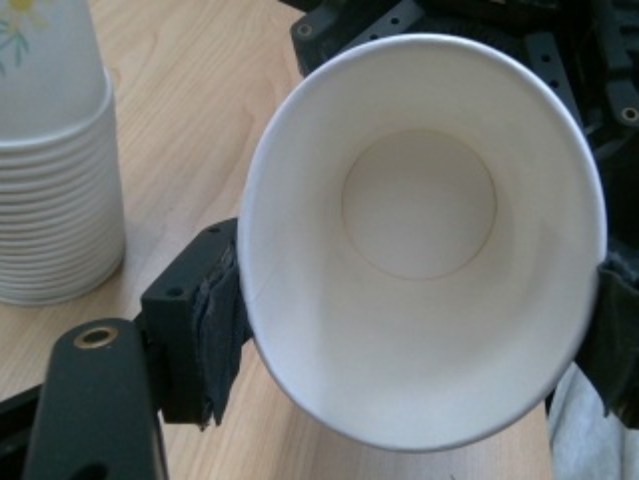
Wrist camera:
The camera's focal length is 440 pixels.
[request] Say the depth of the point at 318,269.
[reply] That's 12.0 cm.
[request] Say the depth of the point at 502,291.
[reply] That's 10.8 cm.
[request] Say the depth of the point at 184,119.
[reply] That's 32.4 cm.
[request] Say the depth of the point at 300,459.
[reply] That's 20.6 cm.
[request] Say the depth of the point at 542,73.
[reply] That's 13.3 cm.
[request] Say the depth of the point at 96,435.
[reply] That's 5.3 cm.
